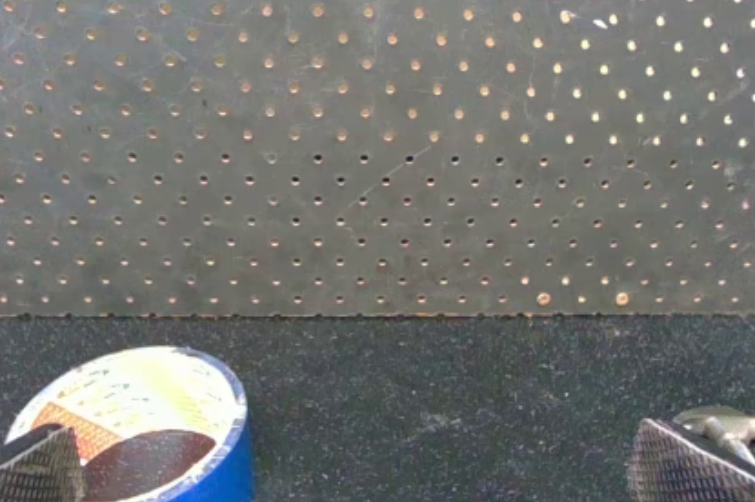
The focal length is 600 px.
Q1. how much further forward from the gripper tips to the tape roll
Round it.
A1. 14 cm

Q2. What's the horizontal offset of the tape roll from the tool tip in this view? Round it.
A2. 10 cm to the left

